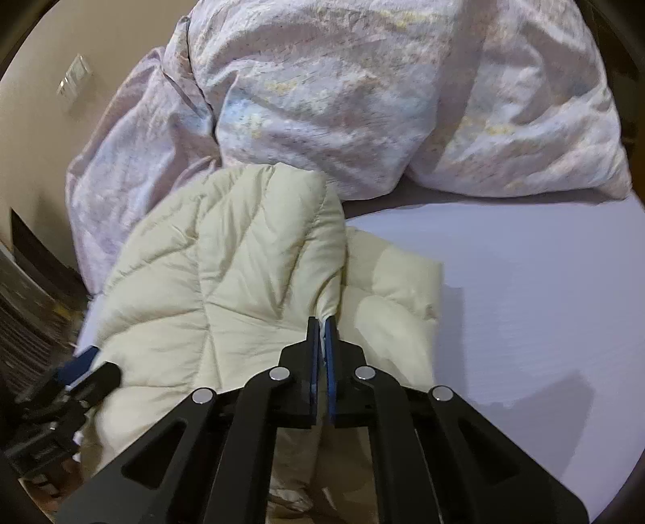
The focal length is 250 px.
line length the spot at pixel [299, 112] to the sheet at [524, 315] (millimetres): 268
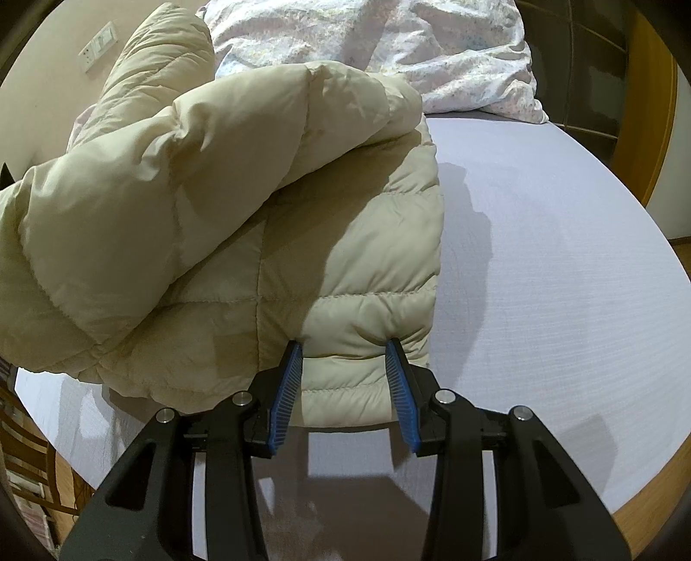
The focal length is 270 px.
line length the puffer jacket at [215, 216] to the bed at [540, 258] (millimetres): 208
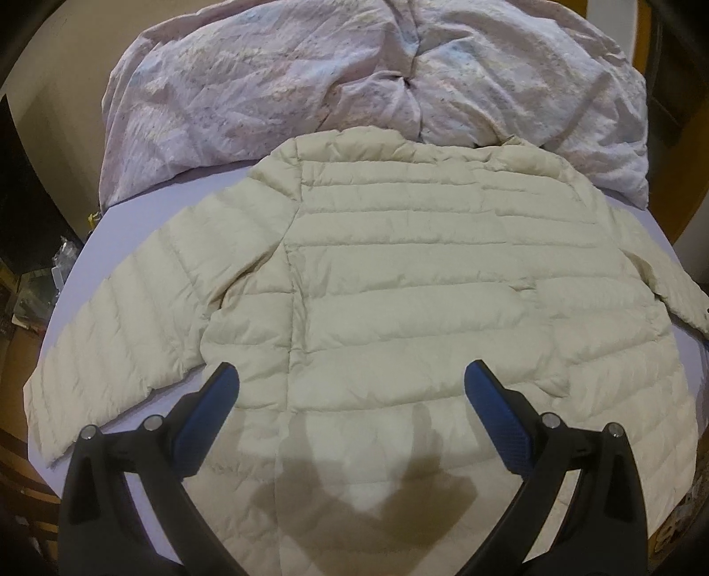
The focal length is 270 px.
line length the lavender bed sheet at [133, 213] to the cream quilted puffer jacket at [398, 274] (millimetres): 412
